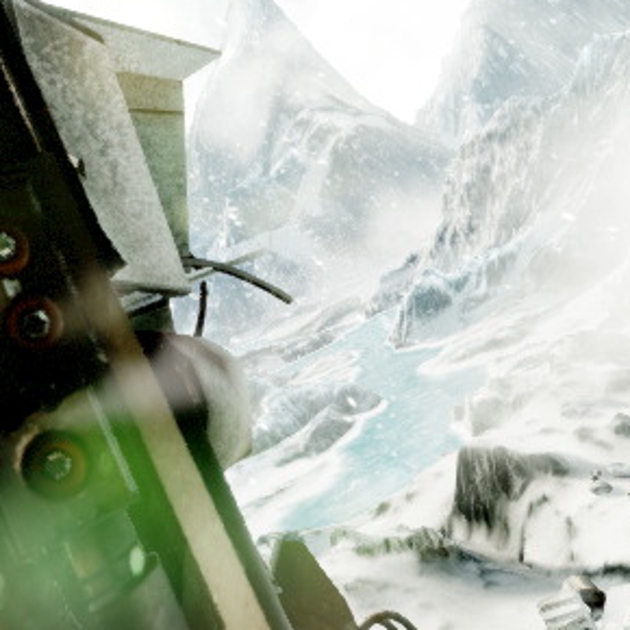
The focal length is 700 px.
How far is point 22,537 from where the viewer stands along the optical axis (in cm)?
68

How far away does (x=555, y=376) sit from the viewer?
644 cm

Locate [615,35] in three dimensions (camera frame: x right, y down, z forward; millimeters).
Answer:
(8049, -7634, 19741)

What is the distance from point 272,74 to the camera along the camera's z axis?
67.2m

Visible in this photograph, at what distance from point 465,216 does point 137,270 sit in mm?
25784

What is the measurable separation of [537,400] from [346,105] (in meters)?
60.9

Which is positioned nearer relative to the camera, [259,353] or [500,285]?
[500,285]

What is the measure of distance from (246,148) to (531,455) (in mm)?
64686

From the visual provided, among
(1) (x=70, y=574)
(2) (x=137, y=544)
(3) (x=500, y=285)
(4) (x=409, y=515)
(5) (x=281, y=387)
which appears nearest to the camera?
(1) (x=70, y=574)

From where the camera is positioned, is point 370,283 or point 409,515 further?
point 370,283

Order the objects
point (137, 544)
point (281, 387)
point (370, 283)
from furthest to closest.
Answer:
point (370, 283) > point (281, 387) > point (137, 544)

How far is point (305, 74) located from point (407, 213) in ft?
86.8

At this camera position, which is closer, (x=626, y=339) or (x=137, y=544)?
(x=137, y=544)

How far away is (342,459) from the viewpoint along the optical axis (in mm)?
11399

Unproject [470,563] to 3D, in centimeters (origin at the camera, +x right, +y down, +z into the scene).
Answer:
(102, 167, 496)

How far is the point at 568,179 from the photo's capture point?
61.7ft

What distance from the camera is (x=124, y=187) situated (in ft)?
4.50

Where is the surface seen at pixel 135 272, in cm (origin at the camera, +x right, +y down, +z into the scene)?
(-35, -8, 131)

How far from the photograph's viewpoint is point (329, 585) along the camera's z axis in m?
1.87

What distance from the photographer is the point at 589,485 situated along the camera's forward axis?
190 inches

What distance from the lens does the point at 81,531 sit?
0.73 meters

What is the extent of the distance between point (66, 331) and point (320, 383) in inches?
534

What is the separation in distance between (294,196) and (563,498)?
4953cm
